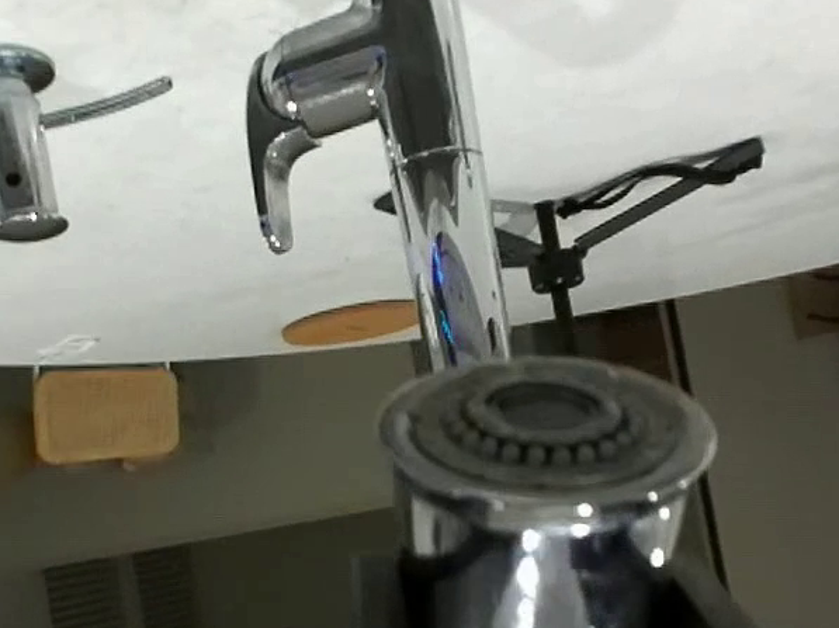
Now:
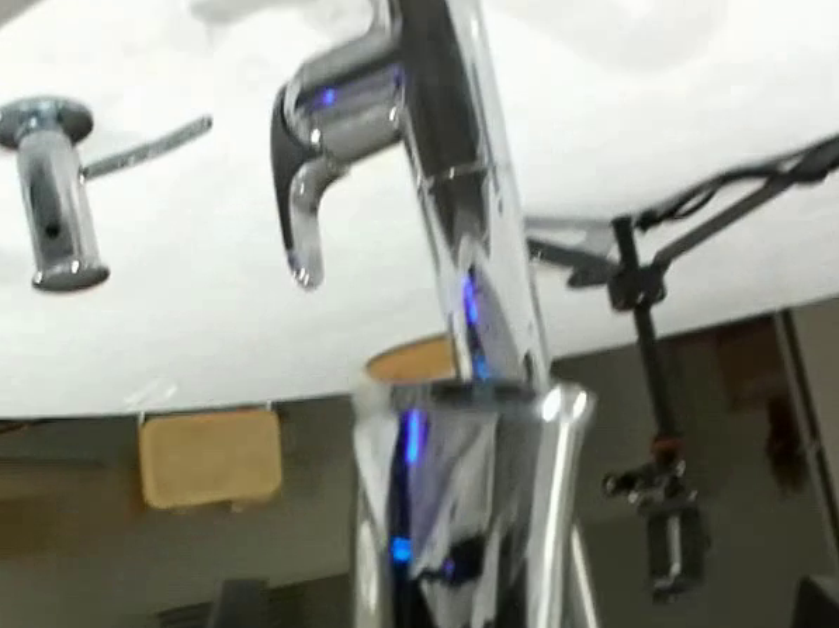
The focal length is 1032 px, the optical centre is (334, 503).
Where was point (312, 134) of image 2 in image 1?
[289, 105]
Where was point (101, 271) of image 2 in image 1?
[60, 223]
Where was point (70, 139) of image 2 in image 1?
[31, 89]
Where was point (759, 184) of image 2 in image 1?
[675, 181]
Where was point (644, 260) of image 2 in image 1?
[564, 245]
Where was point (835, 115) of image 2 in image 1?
[748, 121]
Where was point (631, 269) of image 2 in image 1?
[552, 252]
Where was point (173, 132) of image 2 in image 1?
[132, 91]
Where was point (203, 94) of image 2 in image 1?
[166, 55]
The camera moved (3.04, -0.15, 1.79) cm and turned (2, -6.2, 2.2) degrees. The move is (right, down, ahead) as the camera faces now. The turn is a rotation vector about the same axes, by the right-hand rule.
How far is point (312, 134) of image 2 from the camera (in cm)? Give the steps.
In image 1: (289, 105)
Lens distortion: small
With the camera's turn undone = (289, 105) rotated by (-2, 6.2, -2.2) degrees = (386, 146)
Disparity in x = 386 − 312 = 74 px
Pixels from centre = 386 − 334 = 52 px
Depth = (focal length × move right − pixels from centre × move ahead) ÷ disparity = (1032 × 3.04 − 52 × 1.79) ÷ 74 = (3137.28 − 93.08) ÷ 74 = 3044.2 ÷ 74 = 41.1 cm
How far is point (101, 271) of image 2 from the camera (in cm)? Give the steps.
In image 1: (60, 223)
Lens distortion: small
With the camera's turn undone = (60, 223) rotated by (-2, 6.2, -2.2) degrees = (169, 275)
Disparity in x = 169 − 101 = 68 px
Pixels from centre = 169 − 334 = -165 px
Depth = (focal length × move right − pixels from centre × move ahead) ÷ disparity = (1032 × 3.04 − (-165) × 1.79) ÷ 68 = (3137.28 − (-295.35)) ÷ 68 = 3432.63 ÷ 68 = 50.5 cm
